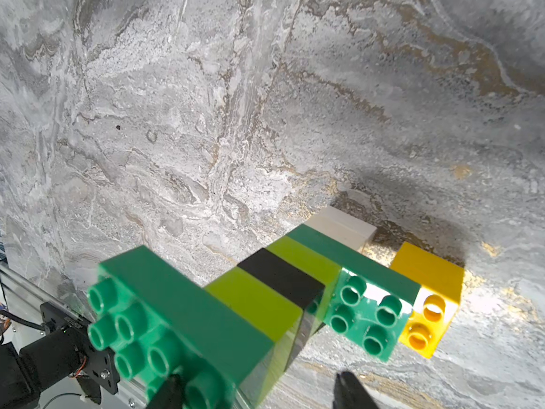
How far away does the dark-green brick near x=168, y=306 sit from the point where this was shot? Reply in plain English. The estimated depth of the dark-green brick near x=168, y=306 from the camera is 8.9 cm.
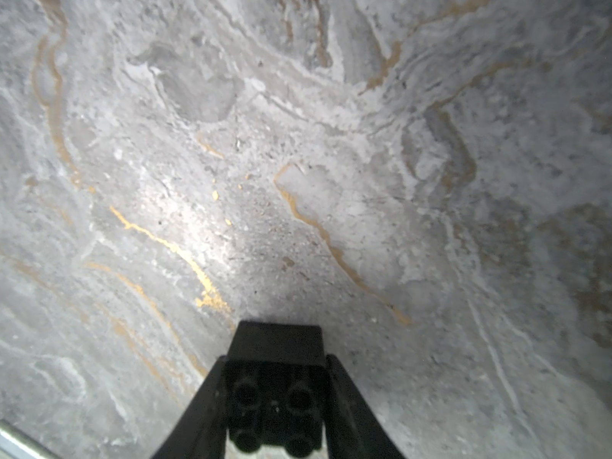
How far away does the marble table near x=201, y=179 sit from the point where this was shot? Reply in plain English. The estimated depth of the marble table near x=201, y=179 from the camera is 8.3 cm.
